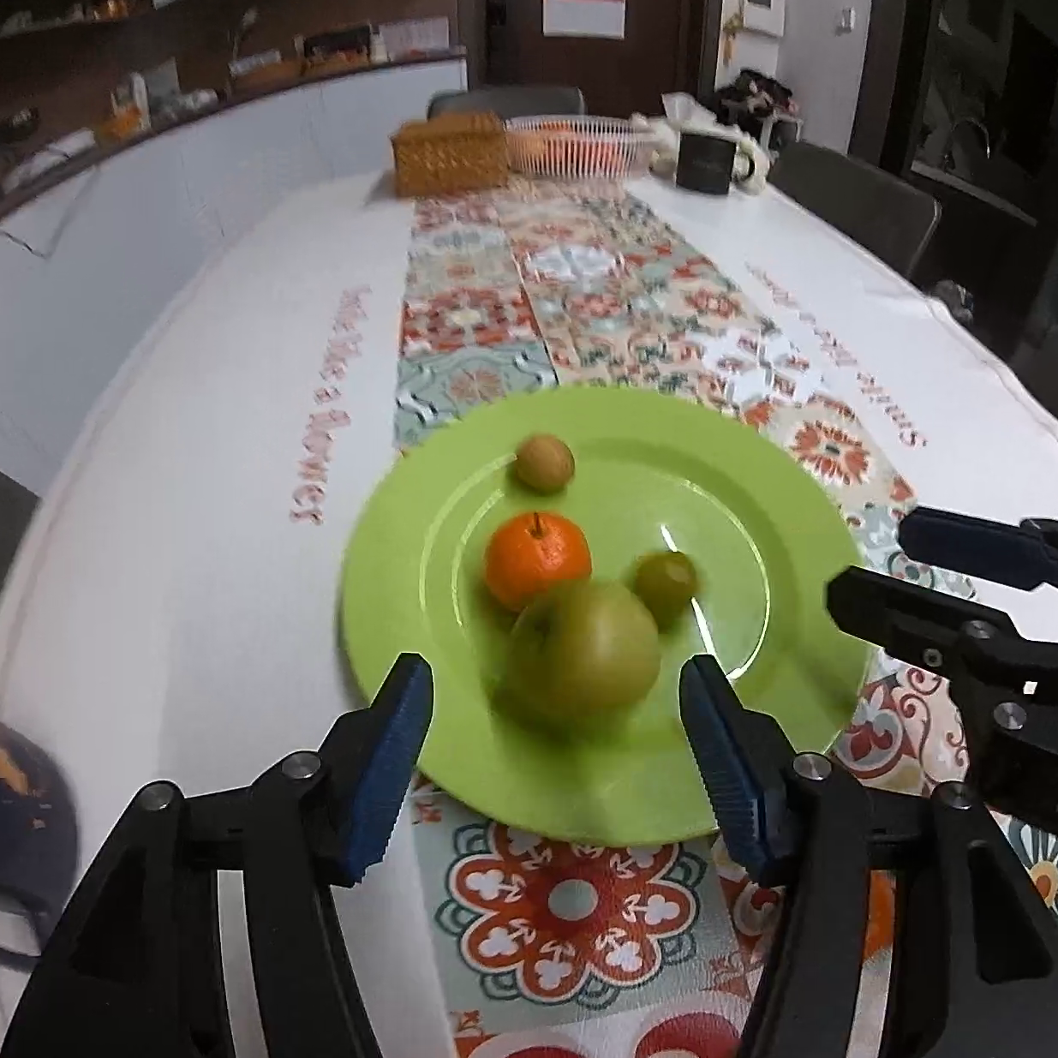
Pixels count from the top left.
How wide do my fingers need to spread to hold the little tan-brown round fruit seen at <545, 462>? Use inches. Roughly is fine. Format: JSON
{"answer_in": 1}
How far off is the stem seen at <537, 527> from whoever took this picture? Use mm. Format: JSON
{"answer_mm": 191}
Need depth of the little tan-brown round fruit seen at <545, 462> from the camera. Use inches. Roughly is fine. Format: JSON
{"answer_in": 9}
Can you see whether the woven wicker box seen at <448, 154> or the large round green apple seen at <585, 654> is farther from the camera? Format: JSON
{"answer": "woven wicker box"}
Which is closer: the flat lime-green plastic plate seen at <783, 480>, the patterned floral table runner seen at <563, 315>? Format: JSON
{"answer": "flat lime-green plastic plate"}
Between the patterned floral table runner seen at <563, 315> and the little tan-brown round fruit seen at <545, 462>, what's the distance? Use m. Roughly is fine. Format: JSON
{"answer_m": 0.19}
